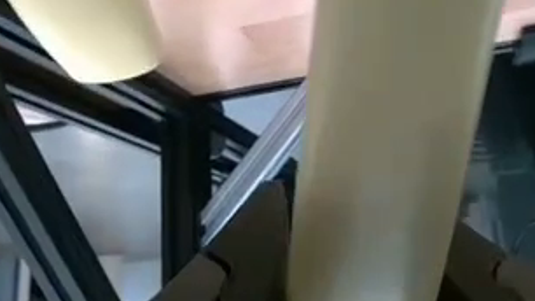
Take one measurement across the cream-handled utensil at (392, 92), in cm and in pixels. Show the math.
Physical span ≈ 1.9 cm
Endpoints: (306, 84), (481, 102)
Apparent span = √((481 − 306)² + (102 − 84)²) = 176 px
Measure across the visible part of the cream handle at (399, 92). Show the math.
Physical span ≈ 1.9 cm
Endpoints: (309, 84), (482, 101)
Apparent span = √((482 − 309)² + (101 − 84)²) = 174 px
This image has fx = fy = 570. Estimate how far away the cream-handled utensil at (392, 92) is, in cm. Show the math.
Depth = focal length × physical span / apparent span = 570 × 1.9 / 176 = 6.2 cm
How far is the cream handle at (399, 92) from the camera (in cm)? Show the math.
Depth = focal length × physical span / apparent span = 570 × 1.9 / 174 = 6.2 cm
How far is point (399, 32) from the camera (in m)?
0.056
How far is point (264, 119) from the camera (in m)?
0.425
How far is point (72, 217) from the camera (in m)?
0.260
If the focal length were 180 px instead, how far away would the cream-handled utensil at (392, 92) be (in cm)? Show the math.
Depth = focal length × physical span / apparent span = 180 × 1.9 / 176 = 1.9 cm
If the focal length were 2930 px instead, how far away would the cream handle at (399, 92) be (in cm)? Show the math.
Depth = focal length × physical span / apparent span = 2930 × 1.9 / 174 = 32.0 cm
